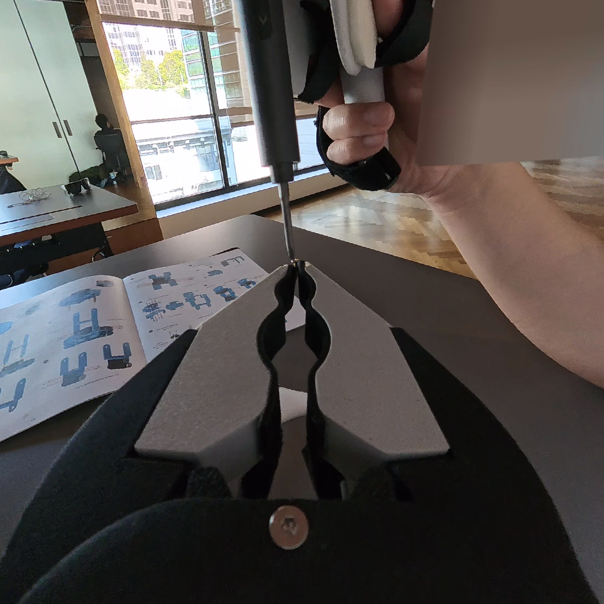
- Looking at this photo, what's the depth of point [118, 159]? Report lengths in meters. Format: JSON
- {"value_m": 2.613}
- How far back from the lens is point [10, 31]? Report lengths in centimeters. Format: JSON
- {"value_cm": 203.6}
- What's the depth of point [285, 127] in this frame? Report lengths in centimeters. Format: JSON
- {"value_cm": 12.1}
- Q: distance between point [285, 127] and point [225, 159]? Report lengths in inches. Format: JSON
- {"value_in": 168.1}
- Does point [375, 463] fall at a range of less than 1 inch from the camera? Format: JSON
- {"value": false}
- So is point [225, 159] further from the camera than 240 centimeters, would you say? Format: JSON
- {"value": true}
